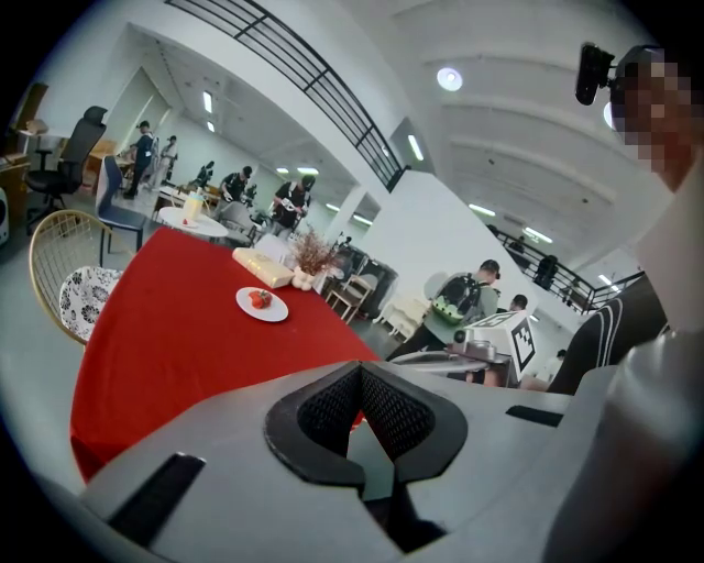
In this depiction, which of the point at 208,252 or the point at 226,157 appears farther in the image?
the point at 226,157

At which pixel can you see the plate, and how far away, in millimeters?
(275,312), 444 millimeters

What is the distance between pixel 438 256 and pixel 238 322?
334.9cm

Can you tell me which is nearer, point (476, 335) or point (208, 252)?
point (476, 335)

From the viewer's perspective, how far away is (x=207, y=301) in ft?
1.022

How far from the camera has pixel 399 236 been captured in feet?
11.481

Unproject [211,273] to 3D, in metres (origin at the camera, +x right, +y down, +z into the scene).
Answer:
(-0.430, -0.020, 0.407)

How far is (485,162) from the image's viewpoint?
10.083 feet

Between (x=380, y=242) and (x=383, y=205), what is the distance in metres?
1.040

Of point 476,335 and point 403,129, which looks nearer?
point 476,335

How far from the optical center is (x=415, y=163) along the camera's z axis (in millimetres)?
4122

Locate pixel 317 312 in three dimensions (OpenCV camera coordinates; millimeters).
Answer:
(-146, 126, 617)

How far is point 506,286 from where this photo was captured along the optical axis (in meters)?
2.381

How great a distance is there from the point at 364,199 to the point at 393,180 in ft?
3.211

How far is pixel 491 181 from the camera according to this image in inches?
136.55

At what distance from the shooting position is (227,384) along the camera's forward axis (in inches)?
7.65

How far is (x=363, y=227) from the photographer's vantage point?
4.553 m

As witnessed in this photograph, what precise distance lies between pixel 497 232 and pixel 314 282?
5427 mm
